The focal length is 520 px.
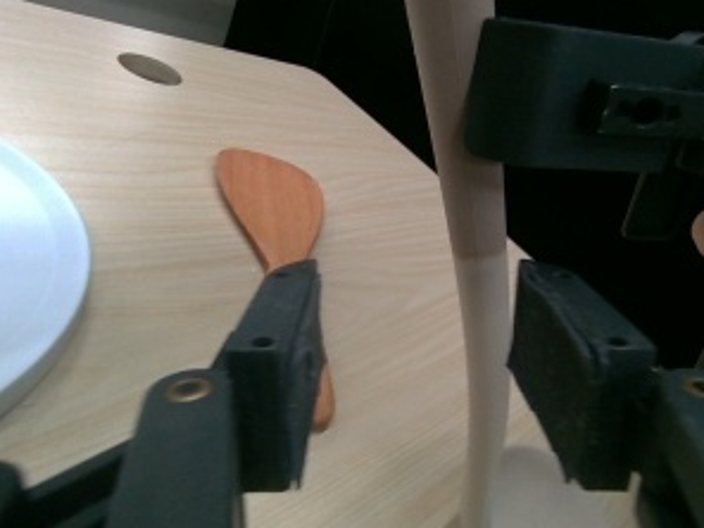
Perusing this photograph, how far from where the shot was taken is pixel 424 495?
21.2 cm

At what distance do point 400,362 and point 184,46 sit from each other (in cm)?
38.1

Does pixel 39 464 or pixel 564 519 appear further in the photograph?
pixel 564 519

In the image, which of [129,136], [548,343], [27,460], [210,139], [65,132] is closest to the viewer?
[548,343]

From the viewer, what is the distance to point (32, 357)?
172 mm

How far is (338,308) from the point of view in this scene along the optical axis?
28.5 cm

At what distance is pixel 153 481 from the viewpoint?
53 millimetres

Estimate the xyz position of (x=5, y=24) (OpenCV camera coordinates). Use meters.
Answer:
(-0.240, -0.166, 0.363)

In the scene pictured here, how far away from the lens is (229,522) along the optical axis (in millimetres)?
48

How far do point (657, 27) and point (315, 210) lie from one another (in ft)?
3.005

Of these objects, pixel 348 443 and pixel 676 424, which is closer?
pixel 676 424

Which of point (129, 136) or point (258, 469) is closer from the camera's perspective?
point (258, 469)

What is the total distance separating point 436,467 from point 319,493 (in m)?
0.061

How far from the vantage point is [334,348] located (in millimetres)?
257

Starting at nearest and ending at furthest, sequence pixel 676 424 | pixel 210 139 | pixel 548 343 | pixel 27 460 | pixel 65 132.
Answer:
pixel 676 424 → pixel 548 343 → pixel 27 460 → pixel 65 132 → pixel 210 139

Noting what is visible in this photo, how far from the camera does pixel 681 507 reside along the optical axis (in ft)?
0.211

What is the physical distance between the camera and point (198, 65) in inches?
18.41

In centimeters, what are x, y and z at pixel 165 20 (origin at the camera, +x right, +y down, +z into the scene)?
(-54.3, -71.1, 151.4)

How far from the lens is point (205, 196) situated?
31.0cm

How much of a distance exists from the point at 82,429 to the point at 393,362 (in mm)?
148

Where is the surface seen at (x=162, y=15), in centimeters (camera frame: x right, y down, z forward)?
(-54.5, -71.8, 150.0)

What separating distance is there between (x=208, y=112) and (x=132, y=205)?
152 mm

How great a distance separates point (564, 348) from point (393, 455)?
6.29 inches
